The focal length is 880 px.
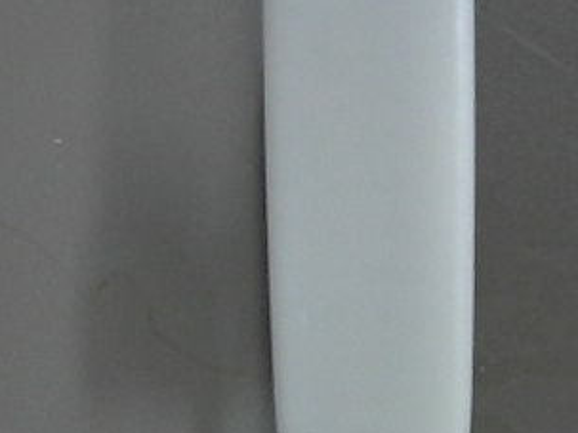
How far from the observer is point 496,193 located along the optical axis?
0.703 feet

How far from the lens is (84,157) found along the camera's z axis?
0.224 m

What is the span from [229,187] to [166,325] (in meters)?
0.038

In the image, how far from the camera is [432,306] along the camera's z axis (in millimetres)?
176

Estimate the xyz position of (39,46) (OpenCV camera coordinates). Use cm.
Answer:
(-6.2, -4.2, 22.3)

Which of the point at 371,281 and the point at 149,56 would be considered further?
the point at 149,56

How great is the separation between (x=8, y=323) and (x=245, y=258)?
0.208ft

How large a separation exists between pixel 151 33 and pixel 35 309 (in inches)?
2.98

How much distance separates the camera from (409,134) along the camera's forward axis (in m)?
0.171

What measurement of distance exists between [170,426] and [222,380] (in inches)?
0.71

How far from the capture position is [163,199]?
222mm

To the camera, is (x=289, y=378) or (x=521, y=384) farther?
(x=521, y=384)

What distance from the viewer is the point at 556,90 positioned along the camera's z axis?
0.211 meters

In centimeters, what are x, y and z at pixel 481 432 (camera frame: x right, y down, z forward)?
(4.8, 5.4, 21.8)

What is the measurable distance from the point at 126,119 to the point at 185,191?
2.3 centimetres

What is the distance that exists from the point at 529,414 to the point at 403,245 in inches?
2.83

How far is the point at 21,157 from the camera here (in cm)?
22.5

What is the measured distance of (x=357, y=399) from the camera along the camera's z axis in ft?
0.587

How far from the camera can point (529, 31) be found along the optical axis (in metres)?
0.211

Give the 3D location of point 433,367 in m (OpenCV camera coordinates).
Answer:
(0.030, 0.031, 0.178)

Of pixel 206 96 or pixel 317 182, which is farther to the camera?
pixel 206 96
